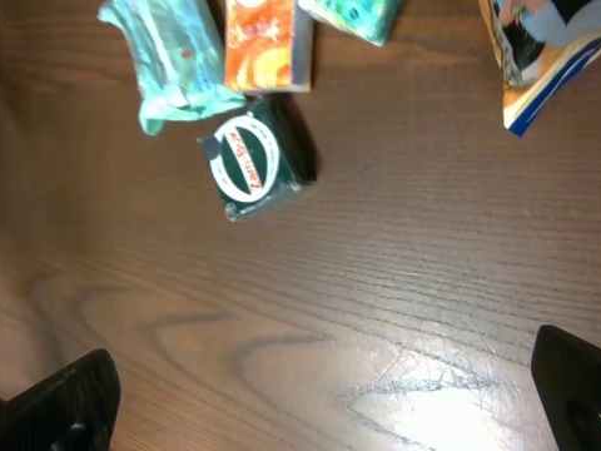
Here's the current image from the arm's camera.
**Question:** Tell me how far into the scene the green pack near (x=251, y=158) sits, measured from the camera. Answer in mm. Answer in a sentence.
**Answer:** Along the camera's viewing axis, the green pack near (x=251, y=158) is 267 millimeters out.

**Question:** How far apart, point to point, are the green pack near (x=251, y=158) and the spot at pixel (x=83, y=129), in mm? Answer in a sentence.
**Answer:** The distance separating the green pack near (x=251, y=158) and the spot at pixel (x=83, y=129) is roughly 209 millimeters.

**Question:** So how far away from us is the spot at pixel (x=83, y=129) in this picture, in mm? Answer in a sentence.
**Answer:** The z-distance from the camera to the spot at pixel (x=83, y=129) is 380 millimeters.

